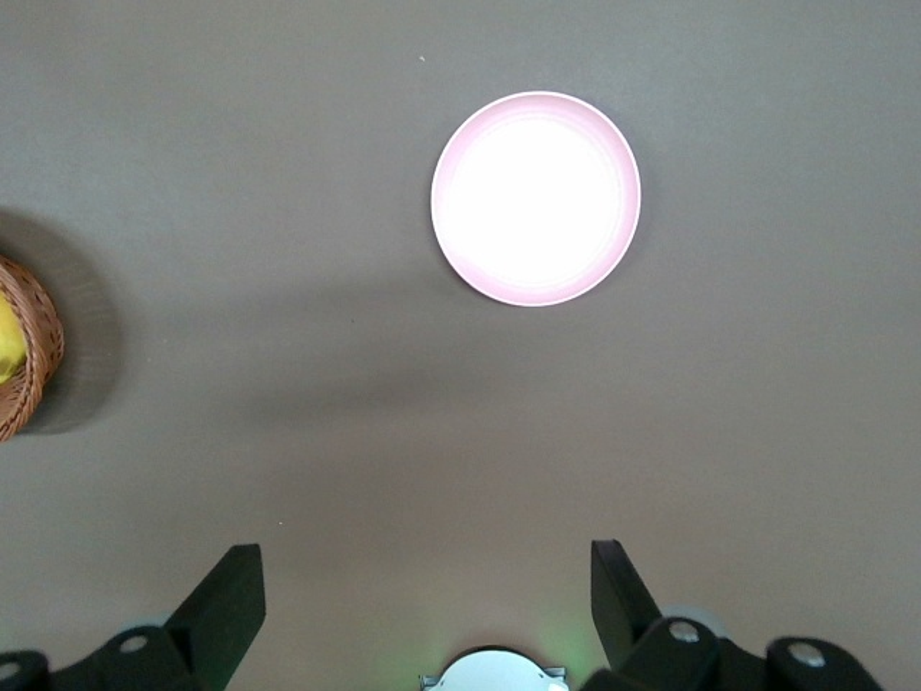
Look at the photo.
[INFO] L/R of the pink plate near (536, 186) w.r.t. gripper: right
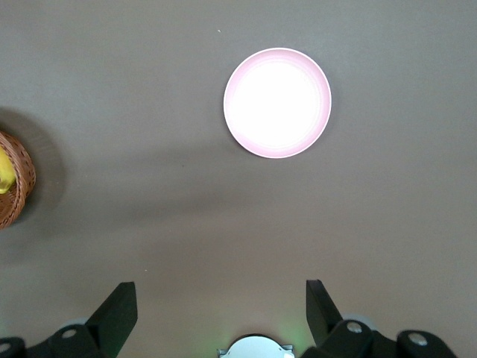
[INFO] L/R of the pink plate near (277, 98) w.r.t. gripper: right
